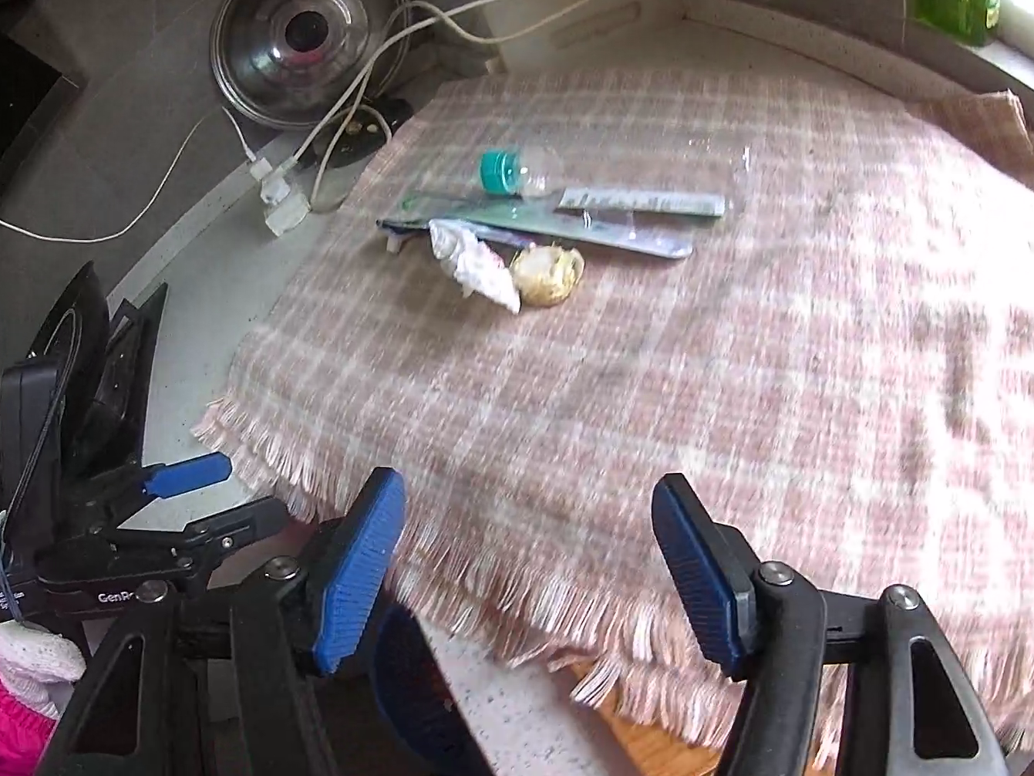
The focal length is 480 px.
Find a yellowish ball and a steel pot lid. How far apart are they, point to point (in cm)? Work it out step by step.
Yellowish ball: at (547, 274), depth ≈ 28.3 cm
Steel pot lid: at (307, 39), depth ≈ 50.8 cm
Gap across the image ≈ 50.0 cm
Depth gap = 50.8 − 28.3 = 22.5 cm
Total distance = √(gap across the image² + depth gap²) = √(50.0² + 22.5²) = 54.8 cm
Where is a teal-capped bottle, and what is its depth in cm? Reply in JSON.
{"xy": [510, 173], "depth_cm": 33.0}
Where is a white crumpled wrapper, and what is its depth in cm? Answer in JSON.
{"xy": [476, 265], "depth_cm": 27.3}
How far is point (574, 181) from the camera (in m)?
0.360
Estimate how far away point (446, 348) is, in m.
0.303
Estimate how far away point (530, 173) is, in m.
0.340
